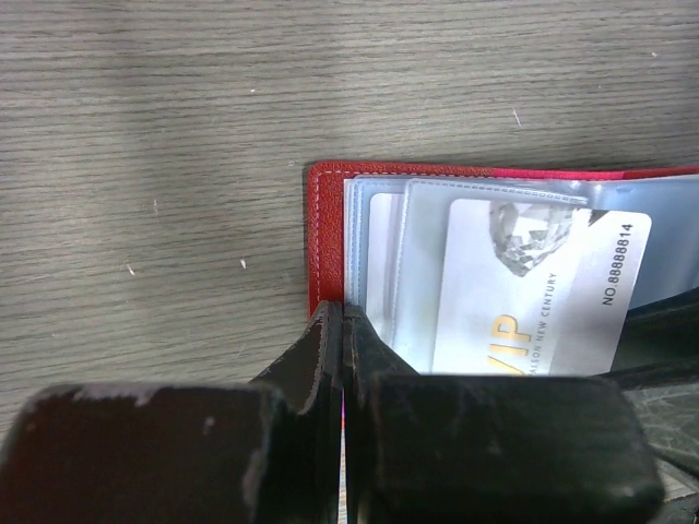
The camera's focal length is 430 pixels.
Is the pale credit card at (540,275) right of the gripper or left of it?
=> Right.
In gripper-forward terms, how far away is the pale credit card at (540,275) from the tips?
=> 1.0 centimetres.
